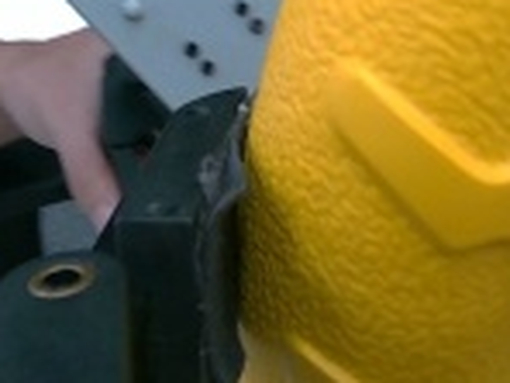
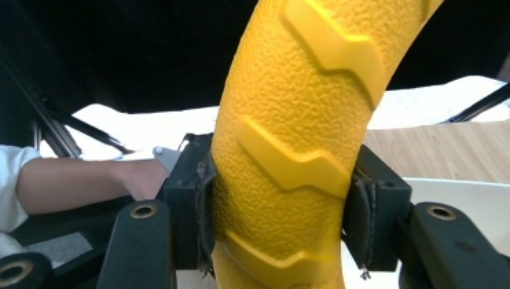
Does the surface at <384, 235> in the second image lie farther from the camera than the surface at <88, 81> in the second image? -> no
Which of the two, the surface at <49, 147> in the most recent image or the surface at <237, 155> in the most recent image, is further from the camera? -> The surface at <49, 147> in the most recent image lies farther out.
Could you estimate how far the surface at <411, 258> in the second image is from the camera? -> Close to 0.070 meters.
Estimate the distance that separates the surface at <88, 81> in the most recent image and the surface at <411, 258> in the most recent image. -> Best guess: 1.477 meters.
